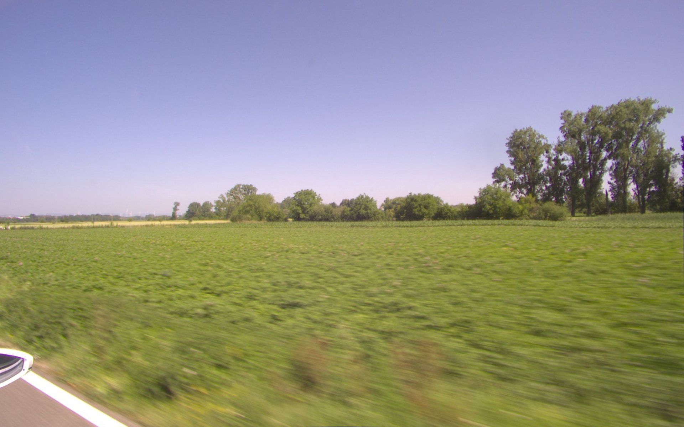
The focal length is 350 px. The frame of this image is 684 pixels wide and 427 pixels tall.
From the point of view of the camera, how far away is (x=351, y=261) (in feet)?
44.3

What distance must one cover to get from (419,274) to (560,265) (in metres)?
5.16

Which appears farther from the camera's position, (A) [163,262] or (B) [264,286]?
(A) [163,262]

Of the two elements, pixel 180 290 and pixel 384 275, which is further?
pixel 384 275

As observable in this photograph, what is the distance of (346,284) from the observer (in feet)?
31.8

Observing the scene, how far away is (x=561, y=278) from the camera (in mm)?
9030

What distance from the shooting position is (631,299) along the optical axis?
6.70 meters

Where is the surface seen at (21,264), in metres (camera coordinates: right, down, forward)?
(-11.68, 1.57, 12.74)

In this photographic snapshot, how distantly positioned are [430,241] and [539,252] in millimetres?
8168

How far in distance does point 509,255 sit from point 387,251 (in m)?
5.91

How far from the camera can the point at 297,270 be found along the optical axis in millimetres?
10881

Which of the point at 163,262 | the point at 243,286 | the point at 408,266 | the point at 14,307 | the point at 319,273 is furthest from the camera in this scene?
the point at 163,262

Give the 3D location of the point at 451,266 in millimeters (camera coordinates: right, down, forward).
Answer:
(3496, 1433, 11198)

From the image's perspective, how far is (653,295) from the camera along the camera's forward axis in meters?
6.69

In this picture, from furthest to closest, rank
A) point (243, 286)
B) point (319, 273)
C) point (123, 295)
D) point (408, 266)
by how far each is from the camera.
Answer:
1. point (408, 266)
2. point (319, 273)
3. point (243, 286)
4. point (123, 295)

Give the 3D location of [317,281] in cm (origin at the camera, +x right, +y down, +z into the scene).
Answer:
(-67, 160, 945)

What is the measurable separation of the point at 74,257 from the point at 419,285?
51.0ft

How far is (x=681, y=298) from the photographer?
6.37 m

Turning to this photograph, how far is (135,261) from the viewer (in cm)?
1412

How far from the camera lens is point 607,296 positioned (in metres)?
6.69

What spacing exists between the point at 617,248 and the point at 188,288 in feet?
59.2

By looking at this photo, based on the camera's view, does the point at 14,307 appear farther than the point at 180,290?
No

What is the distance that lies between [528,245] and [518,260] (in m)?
6.72
